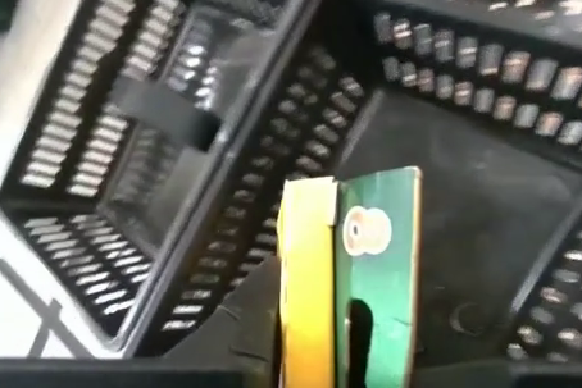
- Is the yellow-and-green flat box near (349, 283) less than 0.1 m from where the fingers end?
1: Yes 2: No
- 1
